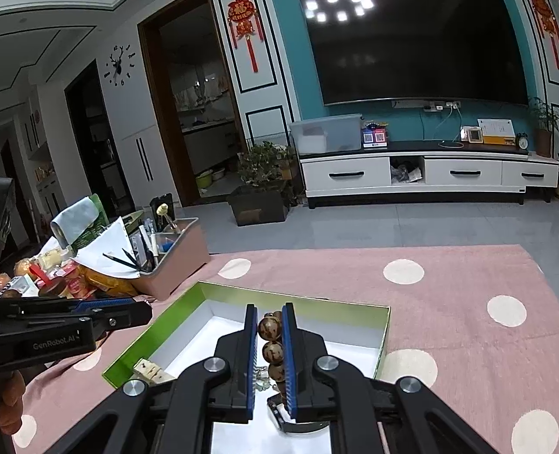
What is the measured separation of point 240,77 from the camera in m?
1.935

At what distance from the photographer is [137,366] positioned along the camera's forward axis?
0.834 ft

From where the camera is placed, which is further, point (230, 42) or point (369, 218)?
point (230, 42)

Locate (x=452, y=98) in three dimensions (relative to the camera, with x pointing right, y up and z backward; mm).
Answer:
(1235, 938, -1467)

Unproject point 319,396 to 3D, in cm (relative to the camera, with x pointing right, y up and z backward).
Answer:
(1.2, -4.7, -6.4)

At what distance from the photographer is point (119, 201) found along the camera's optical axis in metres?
3.499

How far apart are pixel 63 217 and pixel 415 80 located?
81.38 inches

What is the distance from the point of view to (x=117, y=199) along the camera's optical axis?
358.5 cm

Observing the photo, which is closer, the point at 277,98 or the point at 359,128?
the point at 359,128

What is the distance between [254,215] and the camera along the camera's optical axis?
6.255 ft

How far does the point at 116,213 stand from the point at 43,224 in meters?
1.515

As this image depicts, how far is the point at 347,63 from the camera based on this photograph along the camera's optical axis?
1.629m

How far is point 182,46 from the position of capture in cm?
308.1

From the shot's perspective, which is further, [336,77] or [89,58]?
[89,58]

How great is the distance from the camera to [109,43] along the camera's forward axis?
205.4 cm

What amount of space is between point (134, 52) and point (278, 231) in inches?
94.32

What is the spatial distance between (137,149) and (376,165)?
2451mm
